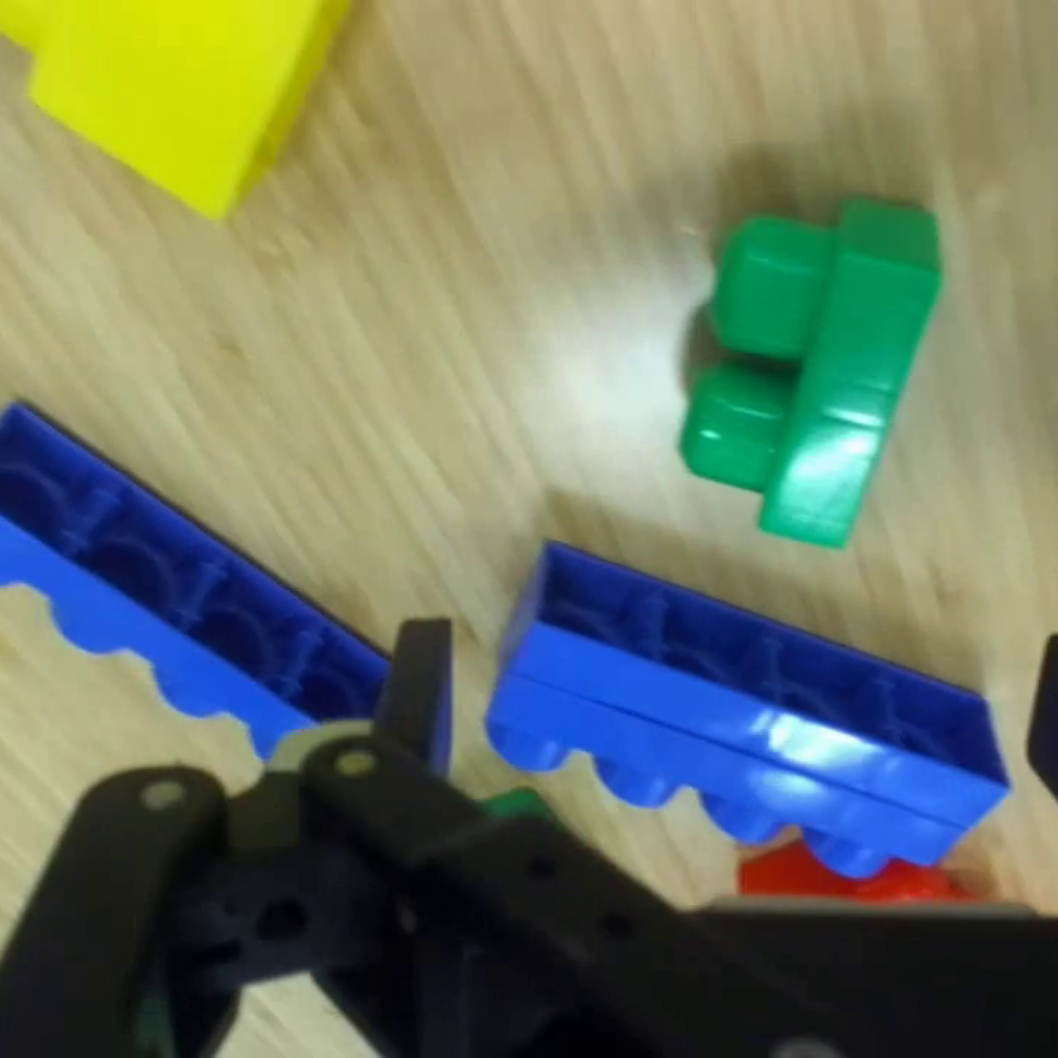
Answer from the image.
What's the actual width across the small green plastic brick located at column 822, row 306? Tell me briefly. I'd put it at 4 centimetres.
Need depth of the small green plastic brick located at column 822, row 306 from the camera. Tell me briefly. I'd estimate 20 centimetres.
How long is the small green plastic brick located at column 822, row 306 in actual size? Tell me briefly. close to 6 centimetres
